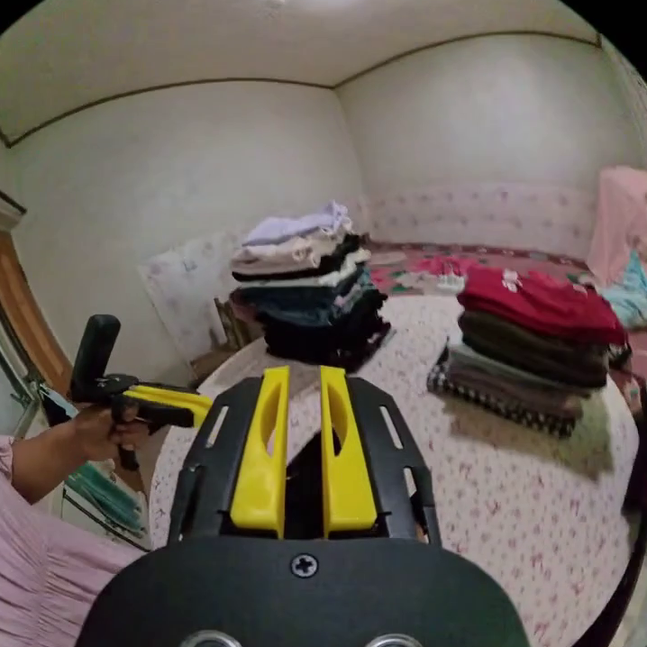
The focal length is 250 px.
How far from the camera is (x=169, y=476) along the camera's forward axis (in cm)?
53.0

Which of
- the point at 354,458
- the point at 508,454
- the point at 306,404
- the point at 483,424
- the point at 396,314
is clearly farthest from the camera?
the point at 396,314

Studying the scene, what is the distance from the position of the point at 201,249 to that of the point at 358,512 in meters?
2.525

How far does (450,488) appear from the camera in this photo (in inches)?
15.28

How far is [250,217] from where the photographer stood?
7.954 feet

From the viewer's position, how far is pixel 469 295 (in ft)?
1.575

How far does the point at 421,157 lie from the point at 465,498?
3.258 m

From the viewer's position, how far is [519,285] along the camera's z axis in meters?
0.487

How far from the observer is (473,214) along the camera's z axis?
2399 mm

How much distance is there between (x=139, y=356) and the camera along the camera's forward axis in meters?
1.914

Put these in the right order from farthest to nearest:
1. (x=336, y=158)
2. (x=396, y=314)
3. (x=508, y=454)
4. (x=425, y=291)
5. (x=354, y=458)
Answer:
(x=336, y=158) → (x=425, y=291) → (x=396, y=314) → (x=508, y=454) → (x=354, y=458)

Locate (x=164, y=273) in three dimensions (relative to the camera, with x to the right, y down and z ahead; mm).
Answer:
(-1405, -503, 1998)

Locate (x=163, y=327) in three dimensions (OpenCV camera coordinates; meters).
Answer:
(-1.457, -0.013, 2.040)

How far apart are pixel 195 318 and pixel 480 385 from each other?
7.633 ft

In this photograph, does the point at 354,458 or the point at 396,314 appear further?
the point at 396,314

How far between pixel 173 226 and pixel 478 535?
2671mm

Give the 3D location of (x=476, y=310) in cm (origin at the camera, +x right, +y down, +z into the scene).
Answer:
(31.5, -3.8, 47.7)

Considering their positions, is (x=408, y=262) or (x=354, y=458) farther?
(x=408, y=262)

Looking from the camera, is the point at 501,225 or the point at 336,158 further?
the point at 336,158

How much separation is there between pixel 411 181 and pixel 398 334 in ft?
8.620

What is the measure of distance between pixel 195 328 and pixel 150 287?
0.574 meters

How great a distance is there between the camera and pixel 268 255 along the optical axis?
0.735 m

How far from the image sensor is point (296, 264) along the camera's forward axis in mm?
707
